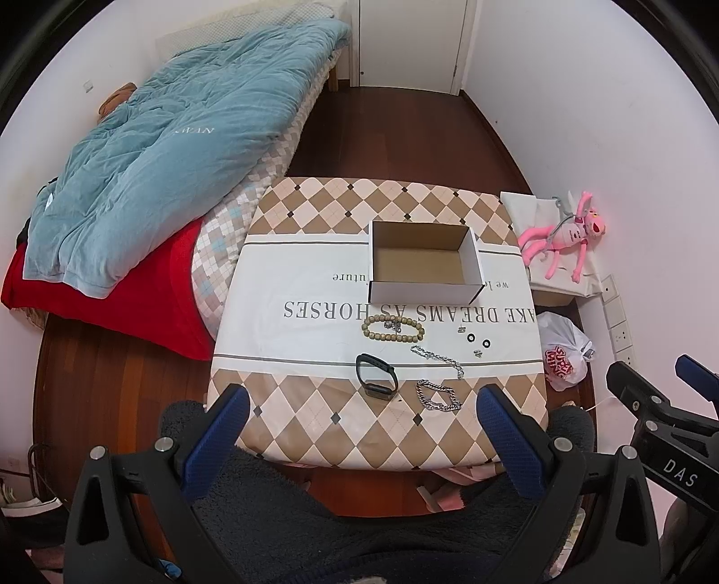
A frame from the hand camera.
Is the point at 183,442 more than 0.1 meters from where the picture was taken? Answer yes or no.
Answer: no
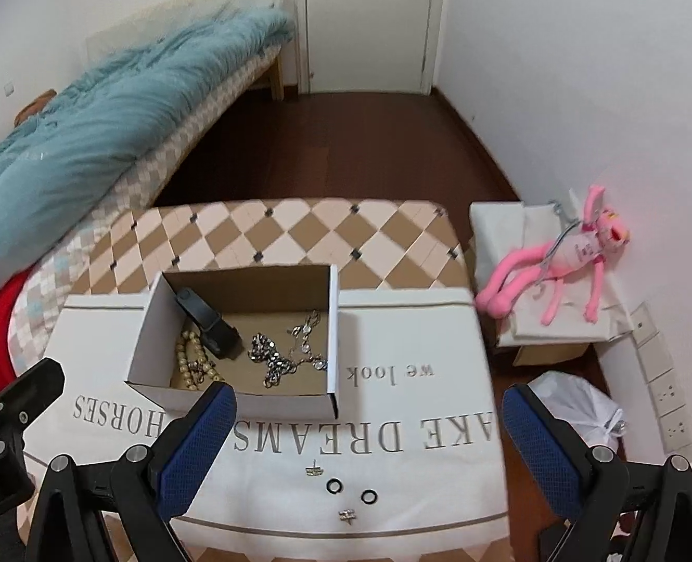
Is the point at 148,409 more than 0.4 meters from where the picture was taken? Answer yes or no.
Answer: no
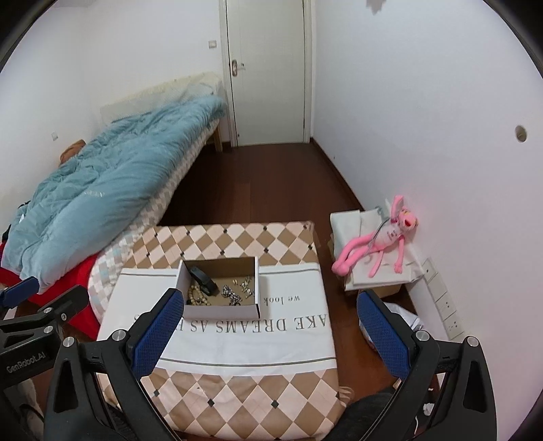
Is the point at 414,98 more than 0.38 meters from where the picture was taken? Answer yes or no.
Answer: yes
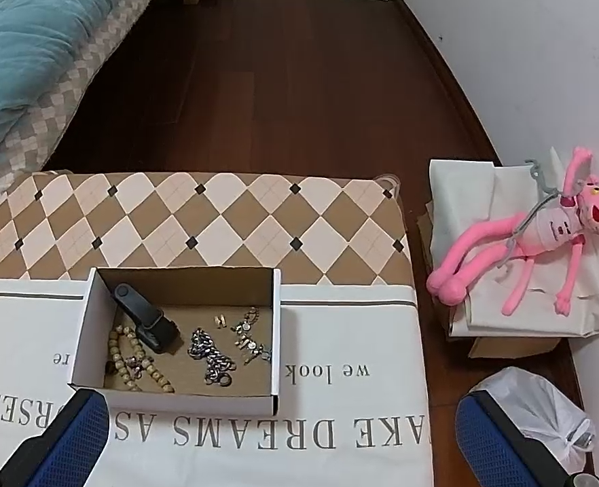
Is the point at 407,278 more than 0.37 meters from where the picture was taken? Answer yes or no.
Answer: yes
